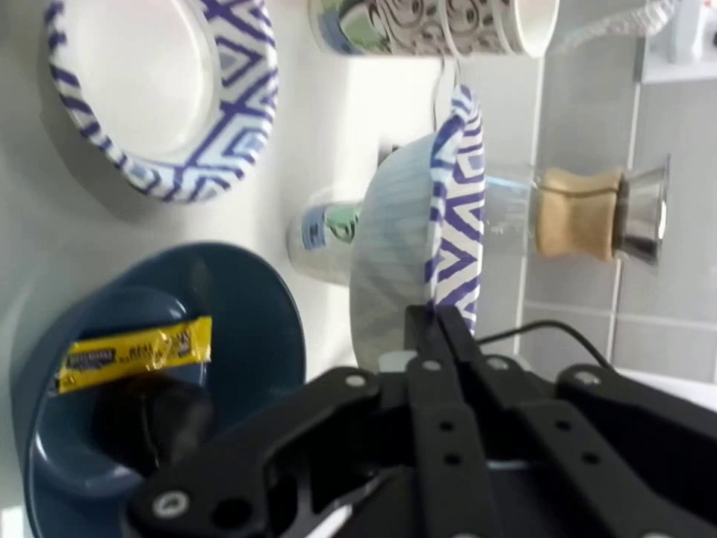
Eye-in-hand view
**For my depth test, please say which of pixel (189, 484) and pixel (110, 273) is the farther object. Use a full sentence.**
Comparing pixel (189, 484) with pixel (110, 273), the object at greater depth is pixel (110, 273).

**For my depth test, please say which of pixel (583, 237) and pixel (296, 438) is the farther object. Use a full sentence.**
Comparing pixel (583, 237) with pixel (296, 438), the object at greater depth is pixel (583, 237).

**For my depth test, please say which of pixel (550, 236) and pixel (435, 325) is the farther object. Use a full sentence.**
Comparing pixel (550, 236) with pixel (435, 325), the object at greater depth is pixel (550, 236).

**How far is pixel (117, 299) from me, looking through this camera, in metres? Use a full sentence.**
The distance from the camera to pixel (117, 299) is 0.288 m.

**Quick check: how far is pixel (110, 273) from pixel (117, 299), in metres? Use a full sentence.**
The straight-line distance between pixel (110, 273) and pixel (117, 299) is 0.014 m.

